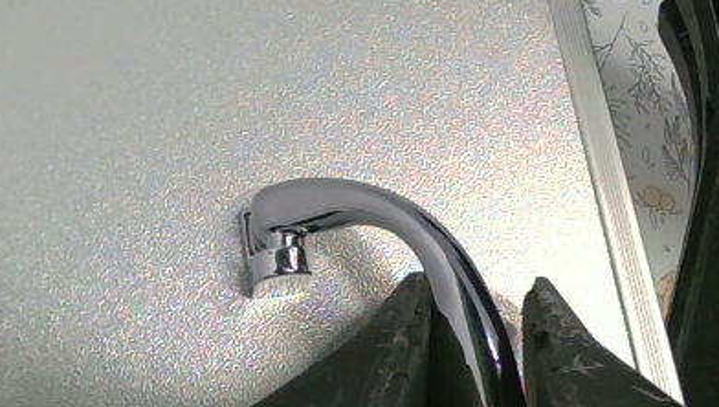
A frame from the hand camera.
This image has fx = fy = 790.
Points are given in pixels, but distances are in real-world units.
[INFO] the spot at x=334, y=81 / the spot at x=290, y=321 distance: 2 inches.
[INFO] distance from camera to the spot at x=290, y=321: 6 inches.
[INFO] distance camera to the spot at x=213, y=343: 6 inches.
[INFO] the spot at x=213, y=343–the spot at x=358, y=303 distance: 1 inch.
[INFO] measured depth of the spot at x=433, y=48: 7 inches.
